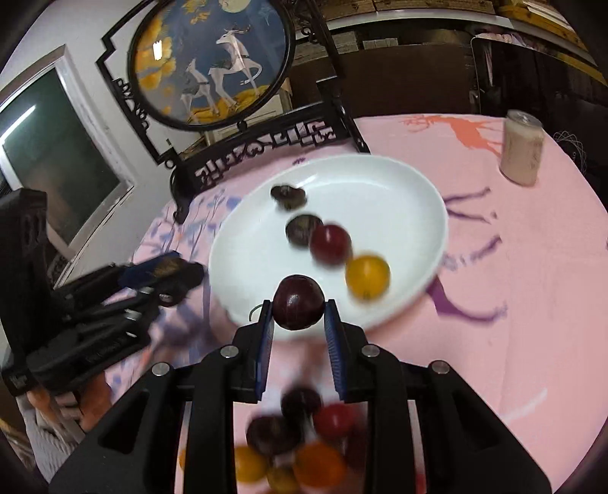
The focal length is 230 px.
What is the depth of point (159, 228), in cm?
44.9
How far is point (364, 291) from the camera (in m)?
0.17
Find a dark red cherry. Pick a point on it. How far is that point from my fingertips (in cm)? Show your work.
Where the fingertips would meet: pixel (302, 312), depth ≈ 12.9 cm
Dark red cherry: pixel (299, 302), depth ≈ 11.4 cm
Ahead = object depth - fingertip depth = 11.4 - 12.9 = -1.5 cm
Right of the fingertips ≈ -0.2 cm
Down from the fingertips ≈ -1.0 cm
Straight-line distance = √(ahead² + right² + down²) = √((-1.5)² + (-0.2)² + (-1.0)²) = 1.8 cm
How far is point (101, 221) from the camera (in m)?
0.94
